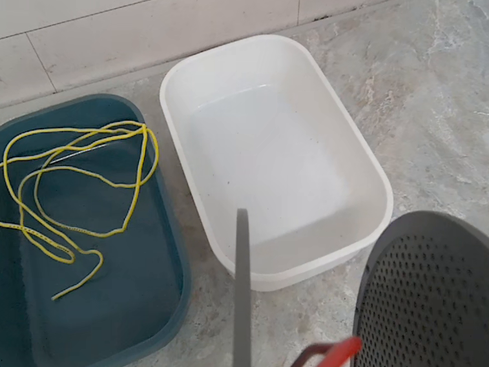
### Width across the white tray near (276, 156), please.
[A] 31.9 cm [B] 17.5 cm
B

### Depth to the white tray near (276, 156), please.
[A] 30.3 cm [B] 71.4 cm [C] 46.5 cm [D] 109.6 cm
C

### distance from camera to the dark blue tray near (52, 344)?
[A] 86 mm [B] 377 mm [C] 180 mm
B

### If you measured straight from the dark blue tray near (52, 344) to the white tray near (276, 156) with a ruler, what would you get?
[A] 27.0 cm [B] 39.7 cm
A

